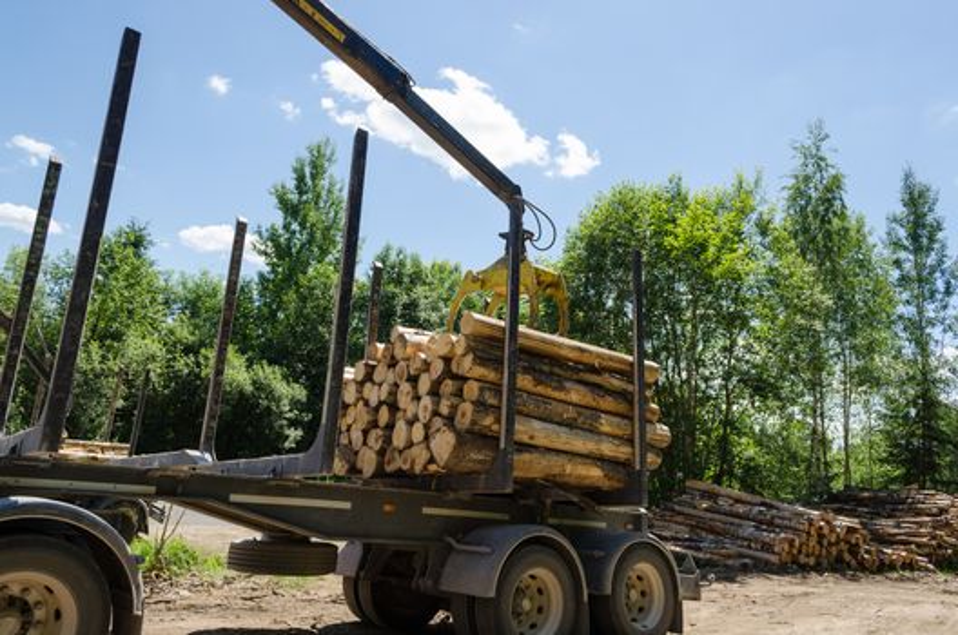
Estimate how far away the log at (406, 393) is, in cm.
738.7
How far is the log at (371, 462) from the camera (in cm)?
762.1
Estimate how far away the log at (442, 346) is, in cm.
707.8
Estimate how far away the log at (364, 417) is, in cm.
782.0
